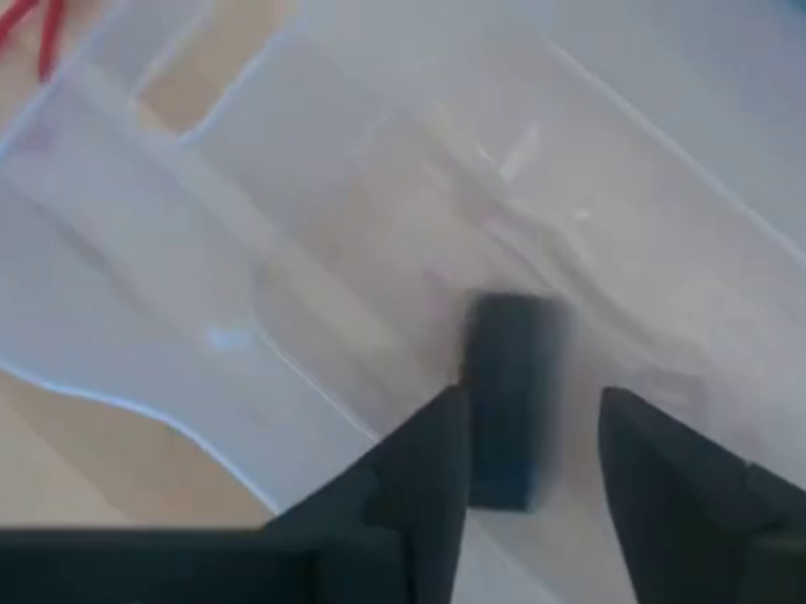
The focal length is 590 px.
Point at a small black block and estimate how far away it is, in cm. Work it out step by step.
Pixel: (507, 388)
Edges: (496, 508), (517, 293)
Size in pixels = √((517 − 496)² + (508 − 293)²) = 216 px
Physical size ≈ 5.3 cm
Depth = focal length × physical size / size in pixels = 590 × 5.3 / 216 = 14.5 cm
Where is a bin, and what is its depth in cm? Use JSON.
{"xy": [119, 199], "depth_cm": 17.1}
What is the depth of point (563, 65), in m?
0.163
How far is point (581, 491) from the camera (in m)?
0.161
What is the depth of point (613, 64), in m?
0.162
